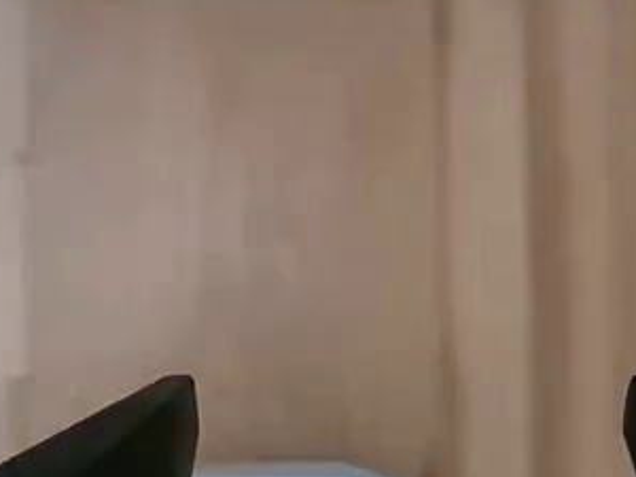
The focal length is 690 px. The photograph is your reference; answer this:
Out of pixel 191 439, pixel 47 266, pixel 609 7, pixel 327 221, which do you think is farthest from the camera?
pixel 609 7

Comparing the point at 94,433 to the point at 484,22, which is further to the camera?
the point at 484,22

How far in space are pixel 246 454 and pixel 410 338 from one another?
0.305ft

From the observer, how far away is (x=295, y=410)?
310 mm

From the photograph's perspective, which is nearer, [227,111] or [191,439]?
[191,439]

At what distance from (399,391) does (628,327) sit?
0.419 ft

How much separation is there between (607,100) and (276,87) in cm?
17.3

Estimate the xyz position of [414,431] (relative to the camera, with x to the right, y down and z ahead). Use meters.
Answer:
(0.046, 0.092, 0.319)

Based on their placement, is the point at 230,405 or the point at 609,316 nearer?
the point at 230,405

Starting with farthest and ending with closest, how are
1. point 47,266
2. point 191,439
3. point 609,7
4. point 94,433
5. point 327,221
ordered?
point 609,7
point 327,221
point 47,266
point 191,439
point 94,433

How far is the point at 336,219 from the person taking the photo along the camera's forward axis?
1.062 ft

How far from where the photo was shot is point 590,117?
1.164 ft

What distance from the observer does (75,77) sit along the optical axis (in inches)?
12.18

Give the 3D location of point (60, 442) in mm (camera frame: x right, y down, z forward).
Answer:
(-31, 25, 82)

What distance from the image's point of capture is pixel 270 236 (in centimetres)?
31.7

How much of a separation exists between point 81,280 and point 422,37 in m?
0.197

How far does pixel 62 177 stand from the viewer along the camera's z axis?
11.95 inches

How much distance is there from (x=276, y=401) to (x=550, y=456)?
0.462 ft

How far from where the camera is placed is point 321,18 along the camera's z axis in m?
0.333

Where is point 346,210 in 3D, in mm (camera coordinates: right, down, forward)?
(14, -12, 325)

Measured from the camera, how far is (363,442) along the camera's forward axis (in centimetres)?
31.4

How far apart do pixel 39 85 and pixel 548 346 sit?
26.5 centimetres

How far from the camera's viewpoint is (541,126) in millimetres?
349
